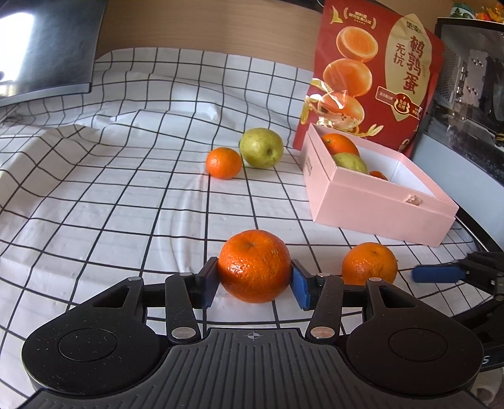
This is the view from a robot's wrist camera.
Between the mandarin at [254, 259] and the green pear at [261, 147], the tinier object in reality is the mandarin.
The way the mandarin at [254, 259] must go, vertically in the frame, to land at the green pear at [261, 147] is up.
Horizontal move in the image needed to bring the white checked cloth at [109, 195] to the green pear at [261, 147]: right.
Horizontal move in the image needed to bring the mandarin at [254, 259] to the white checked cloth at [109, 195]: left.
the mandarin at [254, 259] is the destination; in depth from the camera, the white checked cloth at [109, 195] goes closer
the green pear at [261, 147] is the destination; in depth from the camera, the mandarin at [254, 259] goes farther
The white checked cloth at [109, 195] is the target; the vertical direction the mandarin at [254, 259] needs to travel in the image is up.
